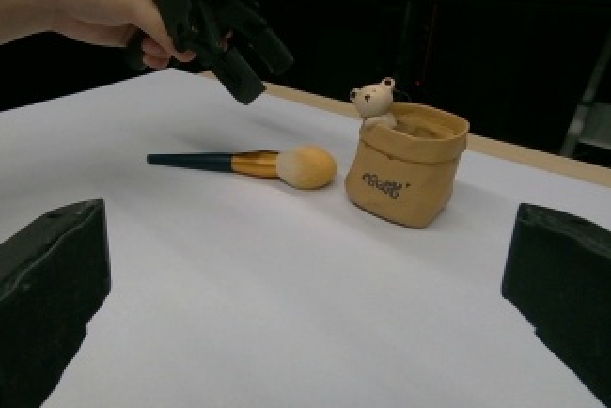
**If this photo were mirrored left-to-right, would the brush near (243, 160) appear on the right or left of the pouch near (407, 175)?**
Right.

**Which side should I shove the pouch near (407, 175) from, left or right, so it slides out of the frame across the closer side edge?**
Left.

